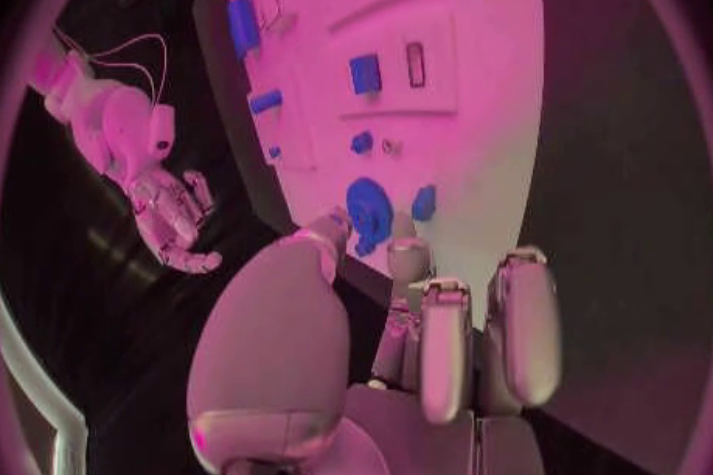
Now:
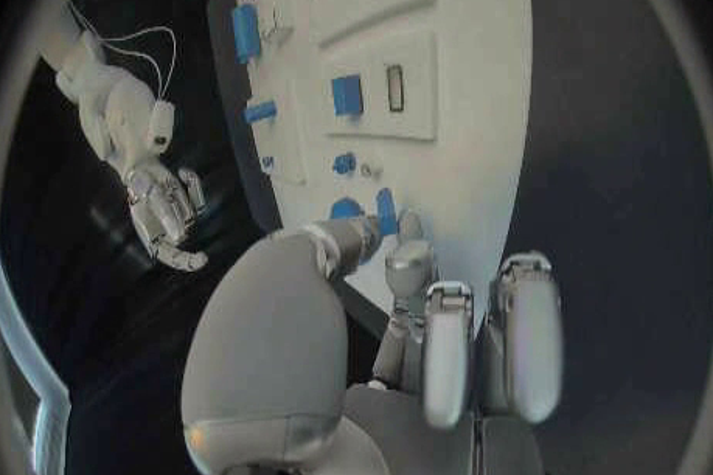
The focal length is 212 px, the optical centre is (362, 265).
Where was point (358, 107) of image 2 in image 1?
[375, 86]
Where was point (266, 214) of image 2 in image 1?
[271, 207]
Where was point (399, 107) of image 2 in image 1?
[420, 83]
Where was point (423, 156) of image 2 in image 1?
[444, 129]
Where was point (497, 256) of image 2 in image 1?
[517, 226]
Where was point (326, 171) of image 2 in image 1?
[341, 153]
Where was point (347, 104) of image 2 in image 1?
[363, 84]
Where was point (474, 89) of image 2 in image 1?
[492, 64]
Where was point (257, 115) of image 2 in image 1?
[261, 106]
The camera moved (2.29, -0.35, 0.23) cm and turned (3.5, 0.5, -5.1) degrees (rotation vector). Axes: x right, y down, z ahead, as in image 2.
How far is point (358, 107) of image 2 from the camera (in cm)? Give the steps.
Match in image 1: (375, 86)
Lens distortion: too large to triangulate
Depth ≈ 14.7 cm
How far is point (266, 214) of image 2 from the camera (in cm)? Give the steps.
Match in image 1: (271, 207)
Lens distortion: too large to triangulate
Depth ≈ 46.9 cm
